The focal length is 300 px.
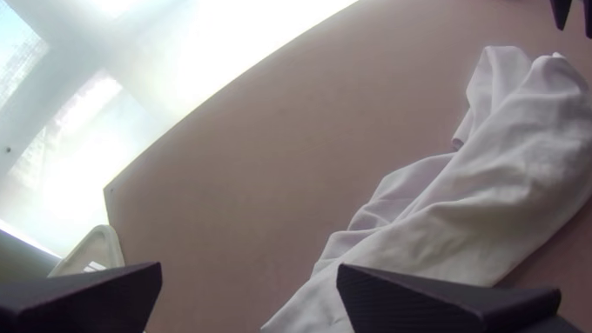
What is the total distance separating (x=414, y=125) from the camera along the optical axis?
37.2 cm

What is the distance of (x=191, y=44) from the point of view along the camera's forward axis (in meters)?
0.601

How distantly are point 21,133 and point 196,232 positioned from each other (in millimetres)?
502

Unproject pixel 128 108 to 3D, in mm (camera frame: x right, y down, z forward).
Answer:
(-373, -141, 597)

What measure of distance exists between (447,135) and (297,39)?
1.151ft

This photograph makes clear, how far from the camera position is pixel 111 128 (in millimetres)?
596

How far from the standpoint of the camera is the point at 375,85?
42.9 centimetres

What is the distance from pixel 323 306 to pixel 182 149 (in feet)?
1.243

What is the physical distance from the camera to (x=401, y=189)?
1.046 ft

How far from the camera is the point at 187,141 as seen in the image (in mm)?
497

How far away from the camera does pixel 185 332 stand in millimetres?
306

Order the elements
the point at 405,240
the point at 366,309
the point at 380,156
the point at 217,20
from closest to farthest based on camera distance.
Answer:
the point at 366,309
the point at 405,240
the point at 380,156
the point at 217,20

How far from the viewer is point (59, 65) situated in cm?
44.8

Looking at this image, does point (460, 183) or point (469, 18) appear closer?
point (460, 183)

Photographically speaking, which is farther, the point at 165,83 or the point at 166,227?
the point at 165,83

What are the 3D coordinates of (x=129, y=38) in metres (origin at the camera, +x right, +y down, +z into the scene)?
(-0.332, -0.278, 0.515)

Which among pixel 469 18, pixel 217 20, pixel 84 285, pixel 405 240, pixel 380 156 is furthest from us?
pixel 217 20

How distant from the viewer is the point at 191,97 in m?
0.672

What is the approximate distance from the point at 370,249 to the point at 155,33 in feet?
1.923

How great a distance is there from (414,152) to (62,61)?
650 millimetres

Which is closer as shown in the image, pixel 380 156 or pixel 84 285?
pixel 84 285

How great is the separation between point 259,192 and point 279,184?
0.098 feet

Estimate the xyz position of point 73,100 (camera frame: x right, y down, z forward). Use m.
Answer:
(-0.467, -0.157, 0.505)
